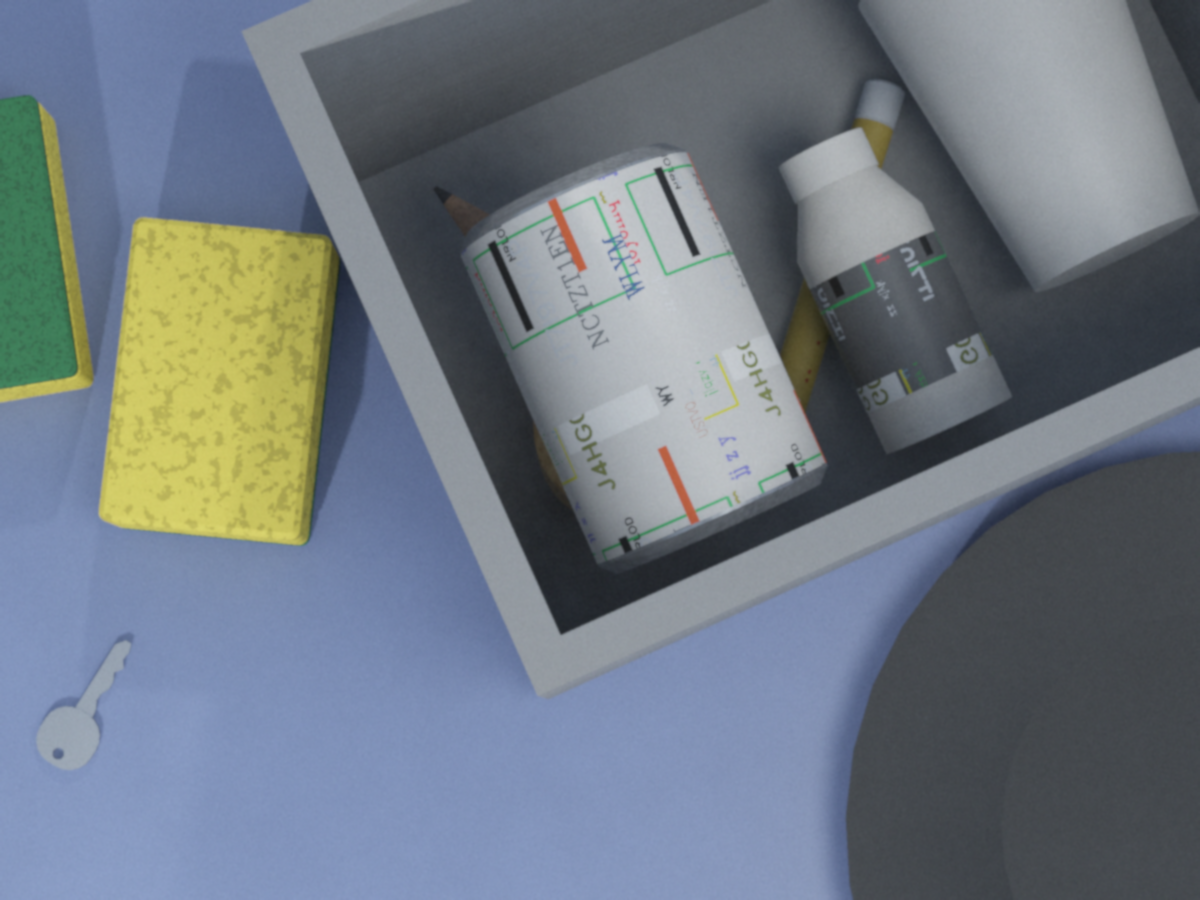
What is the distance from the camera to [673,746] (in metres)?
0.826

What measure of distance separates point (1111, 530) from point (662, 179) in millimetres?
219

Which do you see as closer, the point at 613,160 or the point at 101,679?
the point at 613,160

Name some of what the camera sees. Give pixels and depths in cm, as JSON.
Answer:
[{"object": "bottle", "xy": [888, 295], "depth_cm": 78.3}, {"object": "sponge", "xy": [220, 382], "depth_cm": 80.4}]

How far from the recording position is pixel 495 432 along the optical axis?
83.4cm

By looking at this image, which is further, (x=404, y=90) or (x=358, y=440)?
(x=358, y=440)

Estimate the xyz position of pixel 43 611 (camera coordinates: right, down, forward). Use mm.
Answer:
(-188, 55, 831)

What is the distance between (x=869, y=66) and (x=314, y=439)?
23.0 centimetres

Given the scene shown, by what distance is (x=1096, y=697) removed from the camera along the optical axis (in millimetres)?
825

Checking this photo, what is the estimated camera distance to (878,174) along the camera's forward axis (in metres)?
0.796

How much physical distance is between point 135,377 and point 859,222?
241mm

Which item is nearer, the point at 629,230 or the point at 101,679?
the point at 629,230

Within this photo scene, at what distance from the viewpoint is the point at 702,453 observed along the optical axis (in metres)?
0.693

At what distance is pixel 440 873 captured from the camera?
82.2 cm

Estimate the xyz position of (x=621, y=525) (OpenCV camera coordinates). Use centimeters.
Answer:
(0.6, 2.2, 70.3)

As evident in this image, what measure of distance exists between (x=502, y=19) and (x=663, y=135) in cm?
12.7

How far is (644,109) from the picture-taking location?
846 millimetres

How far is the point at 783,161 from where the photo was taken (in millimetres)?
845
